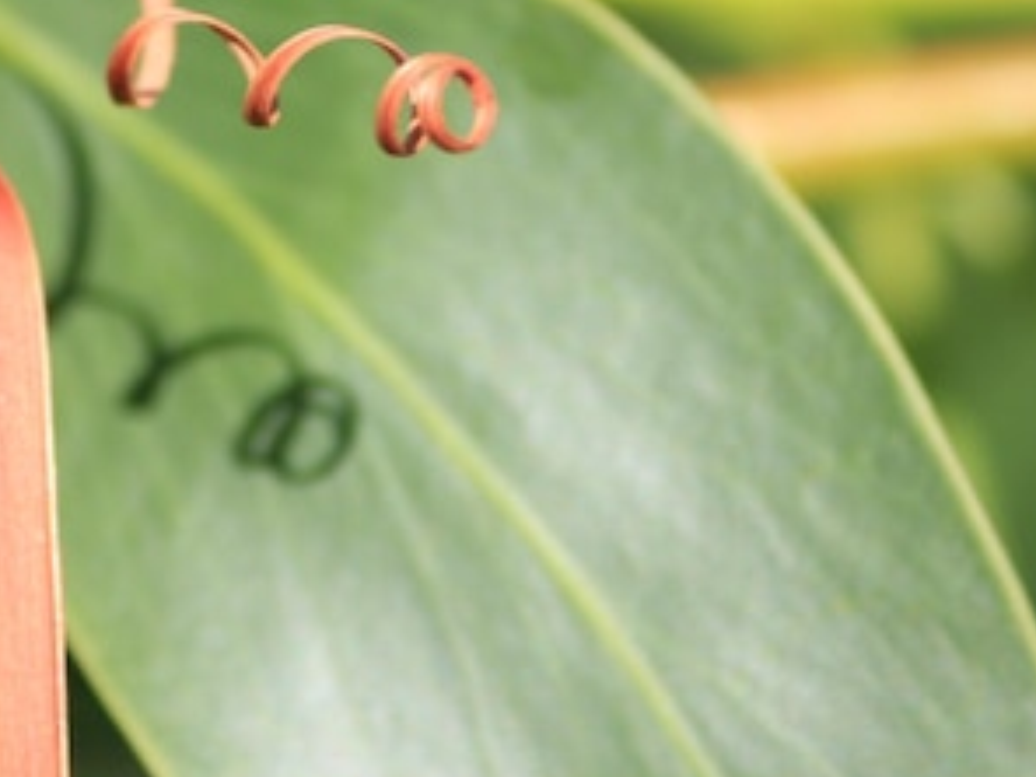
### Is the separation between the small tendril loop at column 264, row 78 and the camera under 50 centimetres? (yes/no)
yes

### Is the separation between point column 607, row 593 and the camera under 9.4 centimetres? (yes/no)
no

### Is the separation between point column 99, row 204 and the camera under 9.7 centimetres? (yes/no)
no

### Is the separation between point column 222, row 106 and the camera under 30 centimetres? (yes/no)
yes

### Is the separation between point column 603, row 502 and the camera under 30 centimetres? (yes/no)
yes

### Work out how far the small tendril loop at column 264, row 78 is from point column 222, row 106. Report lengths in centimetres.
The distance is about 2.9 centimetres.

